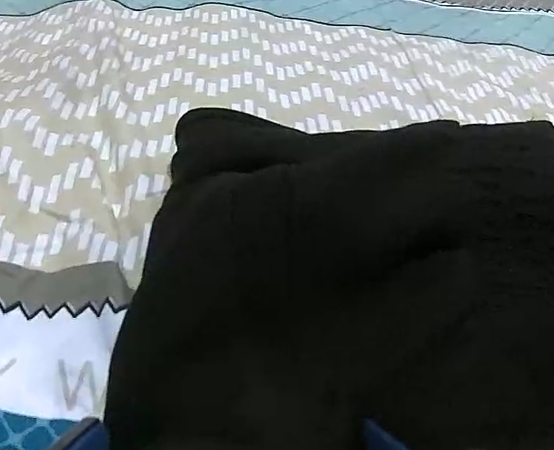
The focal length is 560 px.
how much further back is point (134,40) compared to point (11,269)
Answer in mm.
Point (134,40) is 154 millimetres farther back.
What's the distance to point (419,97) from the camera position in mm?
The depth is 329 millimetres.
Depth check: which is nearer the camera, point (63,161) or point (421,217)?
Point (421,217) sits closer.
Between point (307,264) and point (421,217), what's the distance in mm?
I'd say 37 millimetres.
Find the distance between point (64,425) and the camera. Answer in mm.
It's about 153 millimetres away.
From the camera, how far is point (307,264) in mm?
Roughly 149 millimetres.
